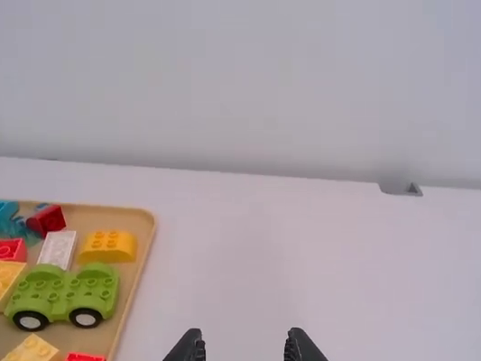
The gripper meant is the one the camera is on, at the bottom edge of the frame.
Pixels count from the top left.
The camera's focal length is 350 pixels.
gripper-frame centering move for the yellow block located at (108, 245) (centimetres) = 14.9 left / 12.5 down
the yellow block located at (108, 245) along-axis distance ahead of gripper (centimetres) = 26.8
